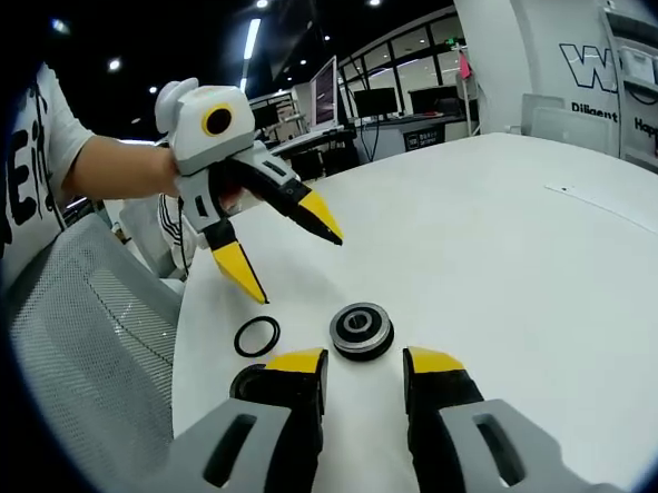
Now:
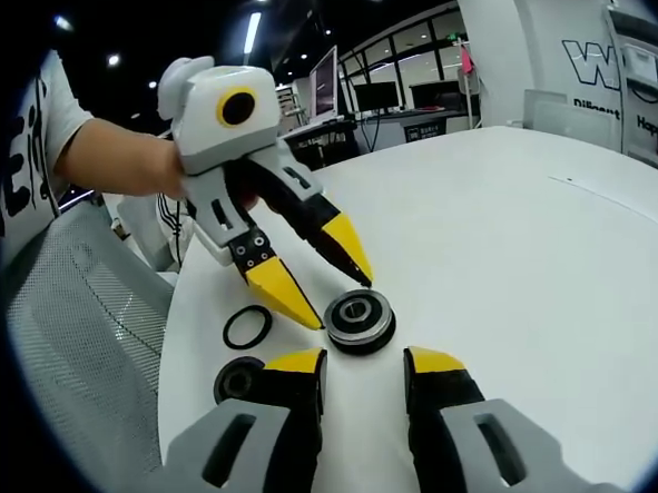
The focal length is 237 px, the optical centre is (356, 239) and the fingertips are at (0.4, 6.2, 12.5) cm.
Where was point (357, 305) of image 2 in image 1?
[359, 317]
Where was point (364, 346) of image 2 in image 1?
[365, 353]
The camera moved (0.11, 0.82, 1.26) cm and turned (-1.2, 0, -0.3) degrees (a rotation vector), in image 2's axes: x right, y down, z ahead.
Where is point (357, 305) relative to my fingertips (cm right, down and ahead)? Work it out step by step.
Same point in image 1: (359, 317)
Lens distortion: small
Corrected for the turn = (359, 317) rotated by (1.2, 0, 0.3) degrees = (359, 312)
Shift in y = 312 - 305 = 7 px, too small to triangulate
Depth ≈ 14.2 cm
Right of the camera ≈ 0.1 cm
Down from the camera ≈ 4.1 cm
From the fingertips = (right, down, depth) - fingertips = (0.1, 4.1, 14.2) - (0.4, 6.2, 12.5) = (-0.3, -2.1, 1.7) cm
Between the fingers? no
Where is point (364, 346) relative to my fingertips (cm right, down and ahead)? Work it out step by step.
Same point in image 1: (365, 353)
Lens distortion: small
Corrected for the turn = (365, 353) rotated by (1.2, 0, 0.3) degrees = (364, 347)
Shift in y = 347 - 346 = 1 px, too small to triangulate
Depth ≈ 12.6 cm
Right of the camera ≈ 0.5 cm
Down from the camera ≈ 6.1 cm
From the fingertips = (right, down, depth) - fingertips = (0.5, 6.1, 12.6) - (0.4, 6.2, 12.5) = (0.1, -0.1, 0.1) cm
Between the fingers? yes
